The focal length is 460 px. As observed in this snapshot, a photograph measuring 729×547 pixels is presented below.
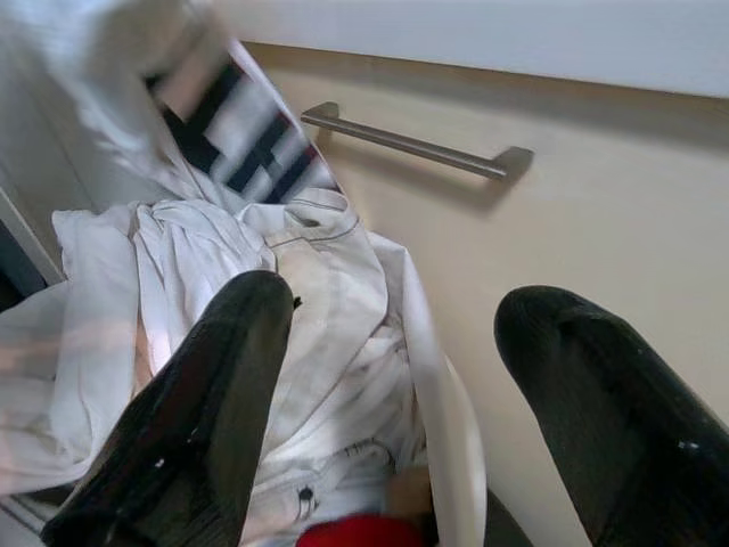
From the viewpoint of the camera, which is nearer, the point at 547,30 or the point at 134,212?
the point at 547,30

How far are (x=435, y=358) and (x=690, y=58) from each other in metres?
0.19

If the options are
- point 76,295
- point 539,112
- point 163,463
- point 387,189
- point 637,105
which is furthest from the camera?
point 387,189

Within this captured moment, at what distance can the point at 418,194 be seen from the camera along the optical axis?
14.31 inches

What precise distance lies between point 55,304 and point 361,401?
248 mm

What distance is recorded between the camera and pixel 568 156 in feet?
0.82

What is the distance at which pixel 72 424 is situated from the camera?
27.9 cm

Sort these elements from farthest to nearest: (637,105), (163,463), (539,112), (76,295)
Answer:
(76,295)
(539,112)
(637,105)
(163,463)

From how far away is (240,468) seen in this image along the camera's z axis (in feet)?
0.24

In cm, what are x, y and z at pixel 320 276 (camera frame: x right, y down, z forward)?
(-3.4, 0.5, 37.0)

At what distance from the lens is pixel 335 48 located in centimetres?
32.4

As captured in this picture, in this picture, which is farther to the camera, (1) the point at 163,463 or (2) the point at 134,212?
(2) the point at 134,212

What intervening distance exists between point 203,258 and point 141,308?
5.9 centimetres

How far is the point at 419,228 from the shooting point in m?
0.39

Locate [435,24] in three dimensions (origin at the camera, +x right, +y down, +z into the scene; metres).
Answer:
(0.040, -0.136, 0.253)

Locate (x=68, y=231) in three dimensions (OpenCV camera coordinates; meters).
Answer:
(-0.230, -0.030, 0.359)

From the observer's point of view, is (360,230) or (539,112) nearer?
(539,112)

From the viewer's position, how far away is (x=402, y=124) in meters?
0.33

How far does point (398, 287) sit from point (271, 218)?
11.6cm

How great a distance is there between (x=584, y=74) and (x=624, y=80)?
18mm

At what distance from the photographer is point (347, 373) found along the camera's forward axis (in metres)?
0.32

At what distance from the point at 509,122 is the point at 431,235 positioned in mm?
131

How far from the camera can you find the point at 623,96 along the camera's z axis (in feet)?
0.69
